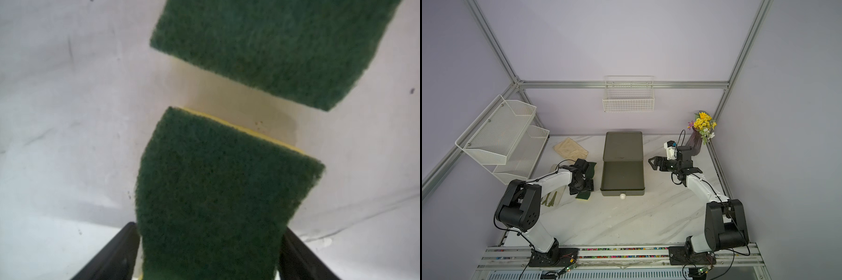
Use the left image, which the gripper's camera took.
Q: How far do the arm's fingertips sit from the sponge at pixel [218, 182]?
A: 4.2 cm.
